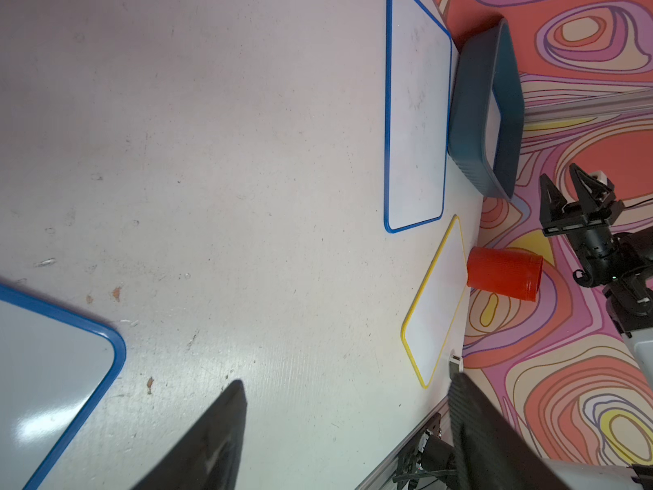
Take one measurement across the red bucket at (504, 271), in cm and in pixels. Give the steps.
Actual span ≈ 10.6 cm
Opposite edges: (498, 293), (509, 249)
Span in pixels = √((509 - 498)² + (293 - 249)²) = 45 px
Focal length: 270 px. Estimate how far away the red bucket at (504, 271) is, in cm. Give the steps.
Depth = focal length · actual span / span in pixels = 270 · 10.6 / 45 = 63.6 cm
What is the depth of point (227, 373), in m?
0.223
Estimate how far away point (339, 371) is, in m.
0.339
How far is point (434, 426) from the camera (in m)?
0.624
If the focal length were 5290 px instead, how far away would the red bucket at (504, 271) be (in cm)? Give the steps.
Depth = focal length · actual span / span in pixels = 5290 · 10.6 / 45 = 1246.1 cm
